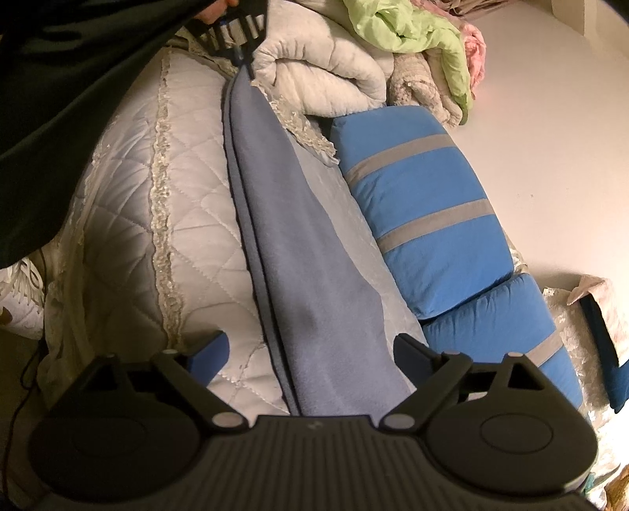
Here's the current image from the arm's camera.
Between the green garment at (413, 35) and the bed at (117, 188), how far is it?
Between the bed at (117, 188) and the green garment at (413, 35), the distance is 78.1 cm.

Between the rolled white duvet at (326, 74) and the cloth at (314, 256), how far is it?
Between the cloth at (314, 256) and the rolled white duvet at (326, 74), the distance is 59.5 cm.

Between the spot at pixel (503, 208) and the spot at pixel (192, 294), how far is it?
Between the spot at pixel (192, 294) and the spot at pixel (503, 208), the distance is 109.5 cm.

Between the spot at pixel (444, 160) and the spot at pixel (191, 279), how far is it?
Between the spot at pixel (191, 279) and the spot at pixel (444, 160), the distance is 71.3 cm.

